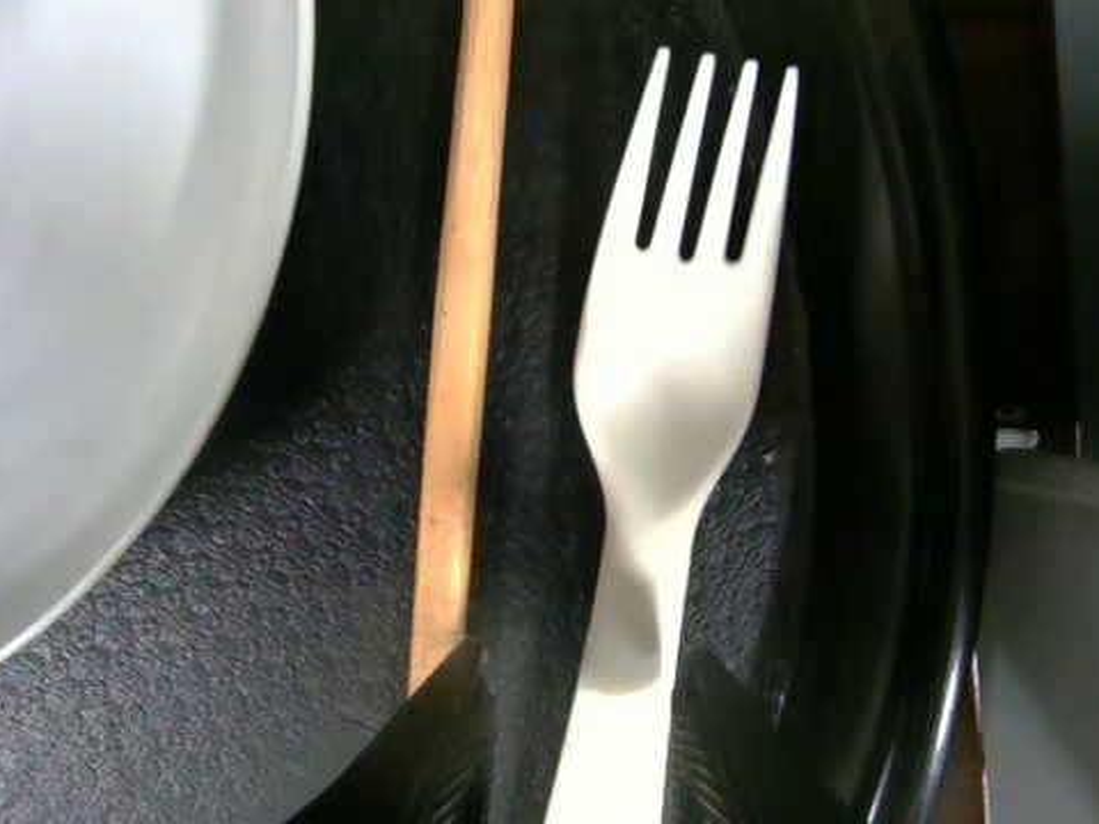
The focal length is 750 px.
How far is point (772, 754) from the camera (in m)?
0.064
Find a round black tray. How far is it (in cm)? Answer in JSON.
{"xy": [305, 582], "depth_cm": 11.1}
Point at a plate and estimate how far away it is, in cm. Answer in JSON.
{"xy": [33, 298], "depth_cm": 10.0}
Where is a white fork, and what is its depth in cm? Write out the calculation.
Location: (683, 344)
Endpoints: (583, 430), (732, 455)
Apparent size = √((732 − 583)² + (455 − 430)²) = 151 px
Real size ≈ 2.1 cm
Distance from the camera = focal length × real size ÷ apparent size = 750 × 2.1 ÷ 151 = 10.4 cm
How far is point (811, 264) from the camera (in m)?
0.103
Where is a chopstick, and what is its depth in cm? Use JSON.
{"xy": [459, 344], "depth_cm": 10.2}
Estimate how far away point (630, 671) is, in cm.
10.6
